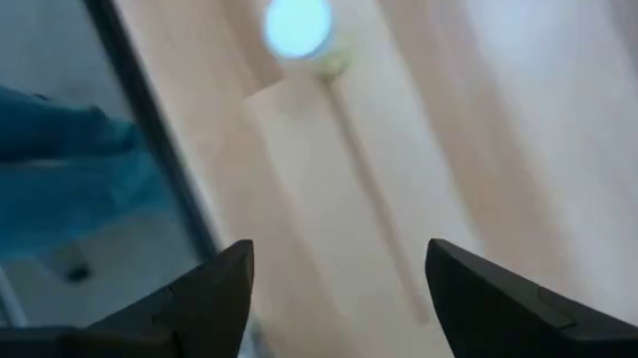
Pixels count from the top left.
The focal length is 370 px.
Question: fingertips to the pale-blue cap, forward component along the approach axis only?
Answer: 6 centimeters

Question: Figure out whether the pale-blue cap lies left or right of the hand.
Answer: left

Question: in gripper-cam coordinates, is the pale-blue cap an up move or a down move?
Answer: up

